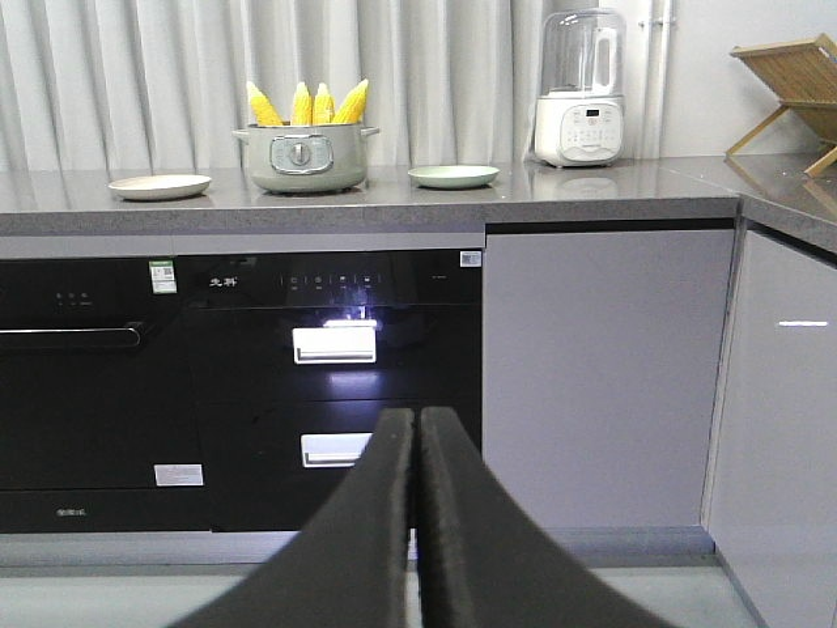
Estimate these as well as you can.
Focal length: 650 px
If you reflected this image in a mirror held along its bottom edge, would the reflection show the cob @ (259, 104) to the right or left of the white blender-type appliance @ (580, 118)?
left

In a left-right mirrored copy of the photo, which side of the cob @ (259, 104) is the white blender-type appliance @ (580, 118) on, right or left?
left

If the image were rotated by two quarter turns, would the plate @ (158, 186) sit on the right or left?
right

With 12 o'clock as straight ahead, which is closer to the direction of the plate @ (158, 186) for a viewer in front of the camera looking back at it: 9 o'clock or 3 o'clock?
3 o'clock

